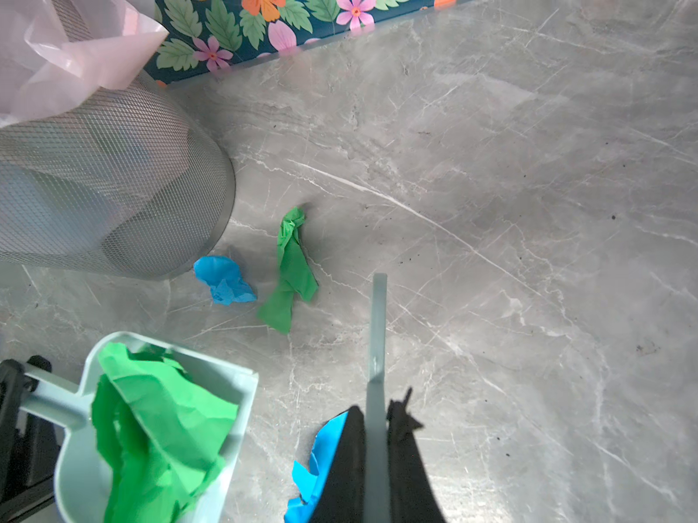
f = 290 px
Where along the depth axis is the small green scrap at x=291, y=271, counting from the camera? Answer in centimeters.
Around 35.2 cm.
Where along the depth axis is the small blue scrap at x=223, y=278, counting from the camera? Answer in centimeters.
Around 37.4 cm.
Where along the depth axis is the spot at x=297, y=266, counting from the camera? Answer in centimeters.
Around 35.3 cm.
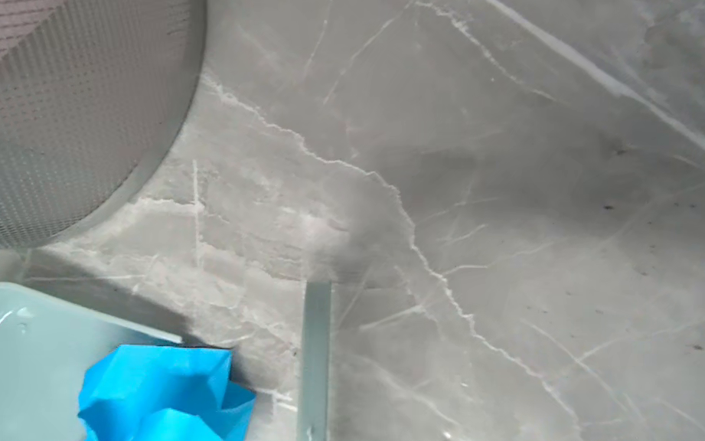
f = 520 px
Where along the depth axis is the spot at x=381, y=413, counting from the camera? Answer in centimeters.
Around 22.7 cm.
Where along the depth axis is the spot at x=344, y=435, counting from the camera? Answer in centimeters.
Around 22.8 cm.
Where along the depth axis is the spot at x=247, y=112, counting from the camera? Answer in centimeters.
Around 25.3 cm.
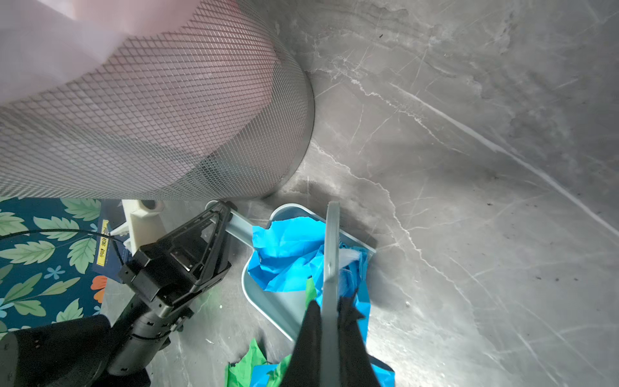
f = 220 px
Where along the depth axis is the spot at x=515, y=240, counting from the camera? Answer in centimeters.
Around 17.9 cm.
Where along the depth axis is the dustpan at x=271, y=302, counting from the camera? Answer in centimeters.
Around 25.3 cm.
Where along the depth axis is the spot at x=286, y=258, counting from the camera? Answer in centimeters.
Around 21.4 cm.
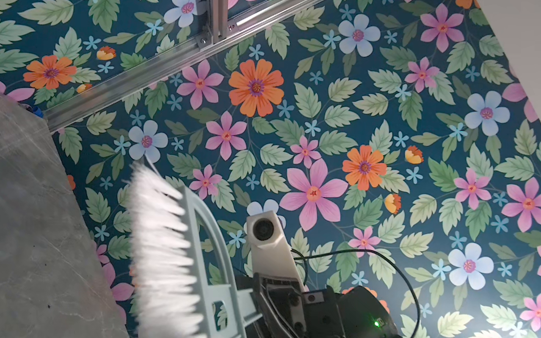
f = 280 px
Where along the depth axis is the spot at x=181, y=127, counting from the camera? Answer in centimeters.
Around 60.3 cm.
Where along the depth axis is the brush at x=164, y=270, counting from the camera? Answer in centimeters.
Around 8.9 cm.
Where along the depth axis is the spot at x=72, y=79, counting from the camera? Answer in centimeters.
Around 49.2 cm.
